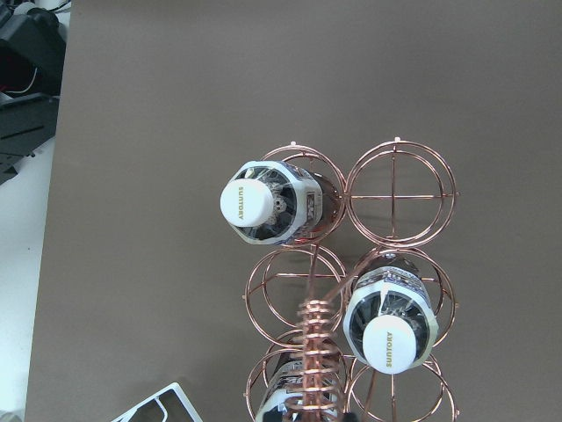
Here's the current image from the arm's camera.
In camera coordinates, pixel (470, 94) has a depth of 17 inches.
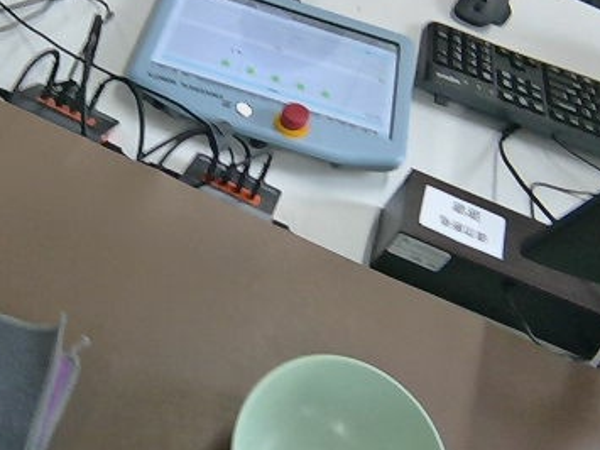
In camera coordinates, pixel (294, 54) has a depth of 33 inches.
